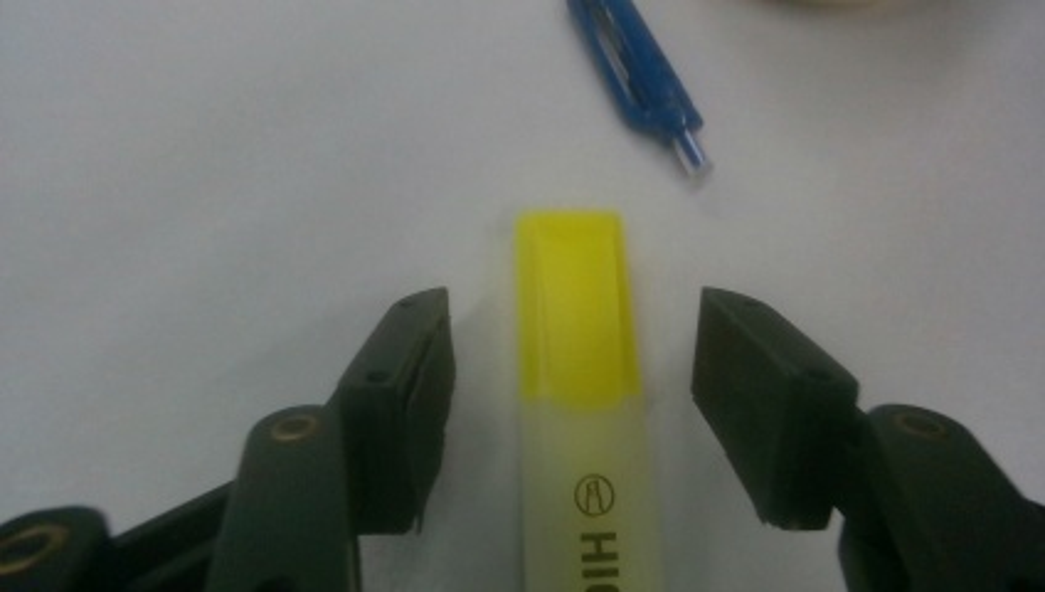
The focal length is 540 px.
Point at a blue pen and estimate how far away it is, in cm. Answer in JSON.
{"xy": [639, 80], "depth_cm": 13.1}
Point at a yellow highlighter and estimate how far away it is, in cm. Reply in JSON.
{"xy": [580, 358], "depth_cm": 10.5}
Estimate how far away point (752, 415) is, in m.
0.08
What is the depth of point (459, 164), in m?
0.13
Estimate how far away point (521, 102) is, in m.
0.14
